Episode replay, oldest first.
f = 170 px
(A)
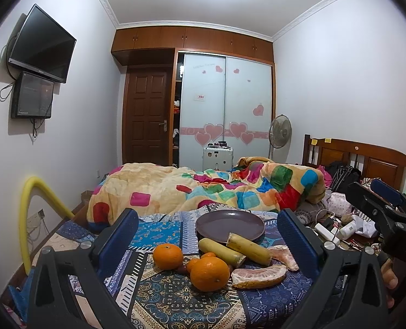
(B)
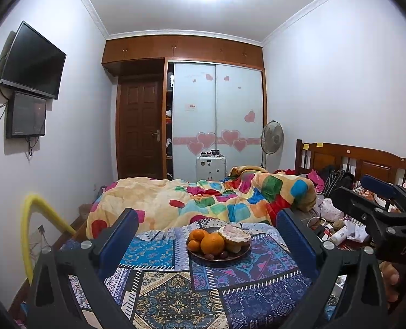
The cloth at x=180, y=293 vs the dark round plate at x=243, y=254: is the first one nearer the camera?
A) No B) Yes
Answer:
B
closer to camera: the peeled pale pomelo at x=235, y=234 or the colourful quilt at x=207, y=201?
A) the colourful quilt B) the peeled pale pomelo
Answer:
B
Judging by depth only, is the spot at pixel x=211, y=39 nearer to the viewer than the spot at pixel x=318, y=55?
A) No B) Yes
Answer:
A
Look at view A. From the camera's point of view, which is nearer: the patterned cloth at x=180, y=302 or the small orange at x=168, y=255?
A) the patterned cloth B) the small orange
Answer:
A
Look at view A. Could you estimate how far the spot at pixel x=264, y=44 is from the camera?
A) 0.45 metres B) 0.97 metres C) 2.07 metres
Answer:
C
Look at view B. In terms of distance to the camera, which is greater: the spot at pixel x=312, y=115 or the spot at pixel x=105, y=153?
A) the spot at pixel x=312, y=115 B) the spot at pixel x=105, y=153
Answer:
B
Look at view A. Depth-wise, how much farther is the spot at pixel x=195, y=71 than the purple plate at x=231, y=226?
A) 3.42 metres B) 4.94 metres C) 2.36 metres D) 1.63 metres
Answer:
D
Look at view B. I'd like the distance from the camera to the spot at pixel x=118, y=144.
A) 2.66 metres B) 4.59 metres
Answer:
A
